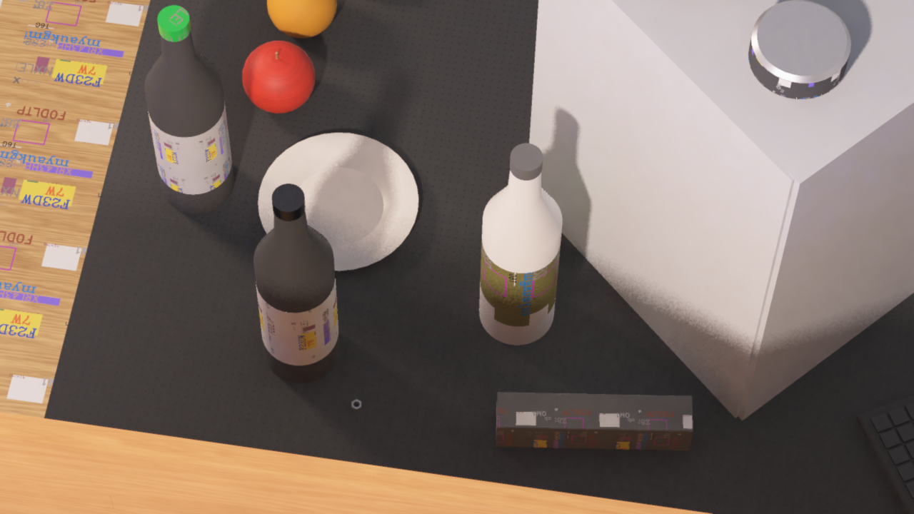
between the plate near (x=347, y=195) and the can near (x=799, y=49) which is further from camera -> The plate, I'd say.
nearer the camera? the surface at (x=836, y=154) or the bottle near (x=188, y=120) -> I'd say the surface at (x=836, y=154).
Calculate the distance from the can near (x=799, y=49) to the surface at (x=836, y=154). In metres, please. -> approx 0.10 m
